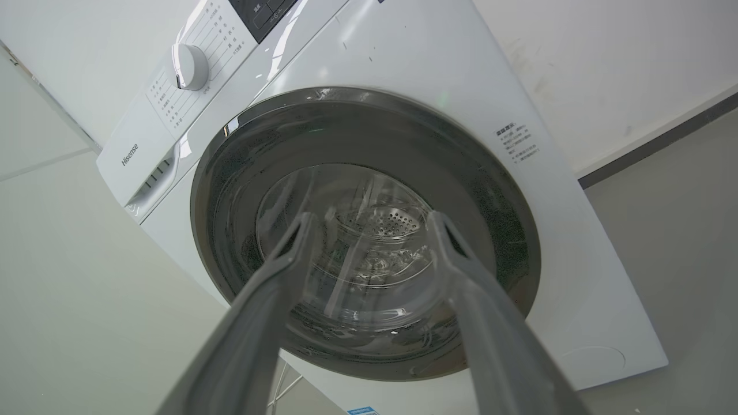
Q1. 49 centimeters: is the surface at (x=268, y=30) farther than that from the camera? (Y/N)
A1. N.

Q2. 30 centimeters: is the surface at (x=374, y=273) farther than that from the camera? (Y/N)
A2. Y.

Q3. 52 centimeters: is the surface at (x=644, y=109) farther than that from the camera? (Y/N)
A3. Y.

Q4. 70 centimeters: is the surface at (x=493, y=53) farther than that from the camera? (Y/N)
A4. N.

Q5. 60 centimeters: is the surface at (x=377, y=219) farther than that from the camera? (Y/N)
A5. N.

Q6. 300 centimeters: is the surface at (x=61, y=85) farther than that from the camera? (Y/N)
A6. N.

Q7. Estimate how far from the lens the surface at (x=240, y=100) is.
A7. 37.0 centimeters.

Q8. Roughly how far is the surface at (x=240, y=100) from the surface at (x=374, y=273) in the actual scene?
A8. 34.0 centimeters.

